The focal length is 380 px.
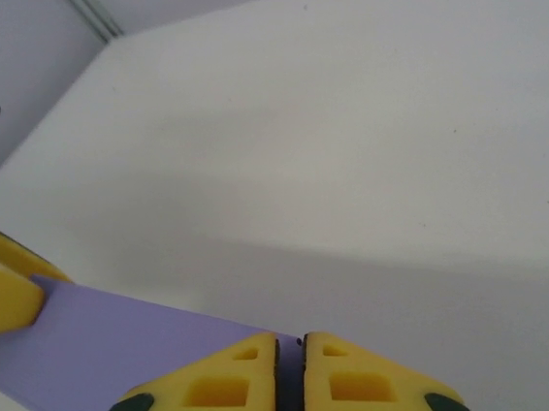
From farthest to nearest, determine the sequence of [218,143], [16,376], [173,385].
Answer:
[218,143] > [16,376] > [173,385]

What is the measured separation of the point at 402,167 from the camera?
240mm

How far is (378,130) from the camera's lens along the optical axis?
267 mm

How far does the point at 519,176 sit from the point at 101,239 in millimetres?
326

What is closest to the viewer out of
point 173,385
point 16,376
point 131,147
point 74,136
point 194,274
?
point 173,385

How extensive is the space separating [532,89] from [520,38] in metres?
0.053

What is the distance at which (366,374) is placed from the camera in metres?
0.070

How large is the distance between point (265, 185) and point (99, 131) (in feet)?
0.988

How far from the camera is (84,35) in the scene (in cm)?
67.2

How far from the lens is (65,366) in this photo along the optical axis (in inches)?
5.00

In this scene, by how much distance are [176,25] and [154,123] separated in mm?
245

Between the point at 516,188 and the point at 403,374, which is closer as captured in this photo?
the point at 403,374

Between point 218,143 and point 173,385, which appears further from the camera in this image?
point 218,143

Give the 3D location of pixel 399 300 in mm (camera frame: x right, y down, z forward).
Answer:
(64, 49, 192)

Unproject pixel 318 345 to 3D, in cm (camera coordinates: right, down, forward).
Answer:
(1.0, 3.1, 8.3)

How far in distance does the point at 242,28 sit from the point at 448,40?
0.267 meters

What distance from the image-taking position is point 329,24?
1.254ft

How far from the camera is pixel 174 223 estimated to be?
0.311 m

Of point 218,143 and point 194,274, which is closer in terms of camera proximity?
point 194,274

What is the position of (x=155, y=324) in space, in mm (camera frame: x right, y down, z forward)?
(-38, 38, 122)

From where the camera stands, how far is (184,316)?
119 millimetres

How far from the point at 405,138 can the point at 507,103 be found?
0.210ft

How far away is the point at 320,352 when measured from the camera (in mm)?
79
